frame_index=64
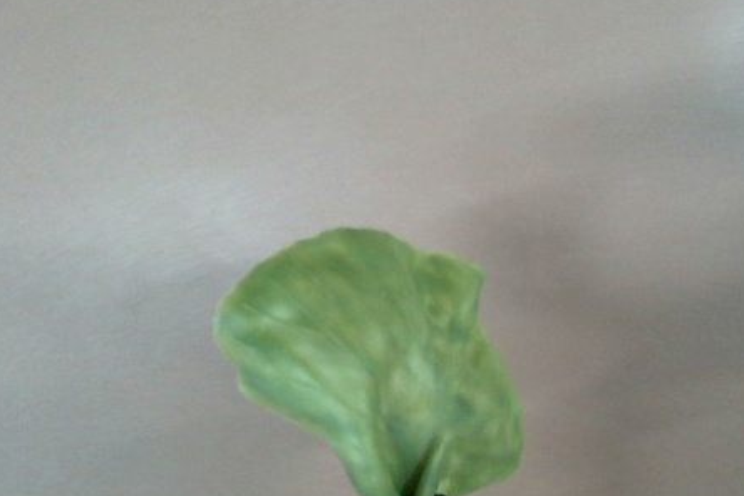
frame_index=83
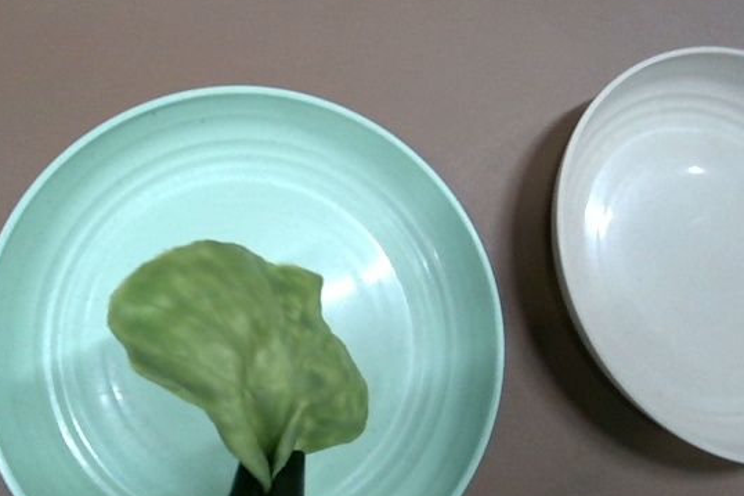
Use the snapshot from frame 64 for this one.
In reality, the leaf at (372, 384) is 5 cm wide.
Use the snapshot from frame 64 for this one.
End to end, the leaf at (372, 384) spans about 7 cm.
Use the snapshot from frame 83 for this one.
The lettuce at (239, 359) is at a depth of 13 cm.
